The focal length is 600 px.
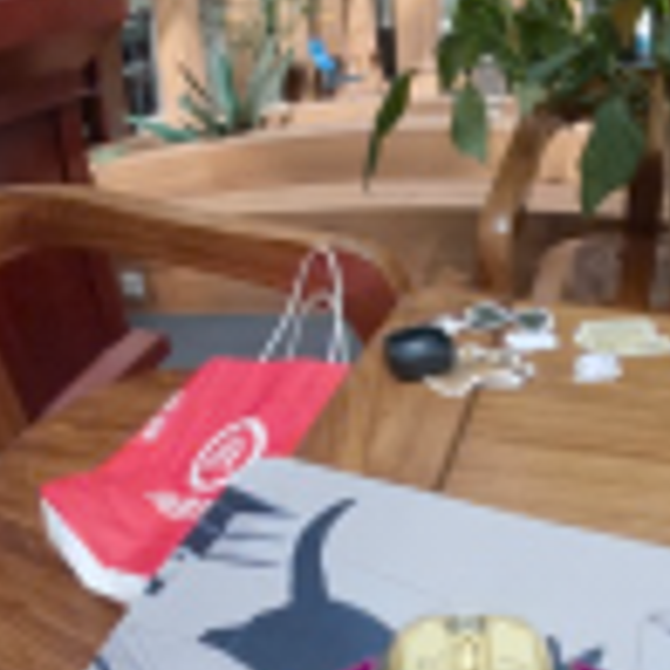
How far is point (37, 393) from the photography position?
4.344ft

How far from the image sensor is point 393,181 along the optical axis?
5.728 ft

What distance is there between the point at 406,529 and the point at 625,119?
1.911 ft

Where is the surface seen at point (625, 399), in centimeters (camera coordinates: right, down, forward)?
(16.5, 3.4, 31.4)

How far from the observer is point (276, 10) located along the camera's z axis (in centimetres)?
530.0

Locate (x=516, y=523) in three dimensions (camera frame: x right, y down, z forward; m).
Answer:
(0.078, 0.081, 0.243)

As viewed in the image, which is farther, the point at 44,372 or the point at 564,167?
the point at 564,167

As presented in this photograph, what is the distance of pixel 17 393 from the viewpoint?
1262mm

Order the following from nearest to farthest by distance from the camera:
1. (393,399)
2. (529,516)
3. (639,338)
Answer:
(529,516) < (393,399) < (639,338)

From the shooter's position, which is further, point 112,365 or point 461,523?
point 112,365

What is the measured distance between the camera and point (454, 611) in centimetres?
20.8

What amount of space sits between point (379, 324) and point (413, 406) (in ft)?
0.944

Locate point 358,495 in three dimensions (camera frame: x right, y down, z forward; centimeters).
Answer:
(1.0, 7.5, 27.6)

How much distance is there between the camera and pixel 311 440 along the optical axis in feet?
1.059

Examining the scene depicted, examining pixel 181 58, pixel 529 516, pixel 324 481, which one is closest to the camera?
pixel 529 516

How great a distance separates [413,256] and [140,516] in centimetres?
117.4

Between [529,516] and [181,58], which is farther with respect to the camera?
[181,58]

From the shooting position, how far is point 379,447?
12.14 inches

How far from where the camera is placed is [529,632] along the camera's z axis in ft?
0.579

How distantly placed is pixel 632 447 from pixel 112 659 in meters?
0.271

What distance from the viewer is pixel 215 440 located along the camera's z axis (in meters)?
0.556

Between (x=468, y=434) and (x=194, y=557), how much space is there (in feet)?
0.509

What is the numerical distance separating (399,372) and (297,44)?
19.829 feet
